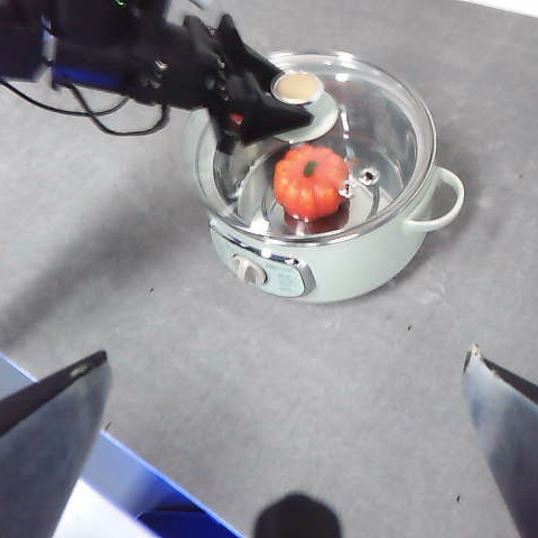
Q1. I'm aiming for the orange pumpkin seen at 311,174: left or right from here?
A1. right

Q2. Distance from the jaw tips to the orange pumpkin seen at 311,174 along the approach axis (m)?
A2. 0.390

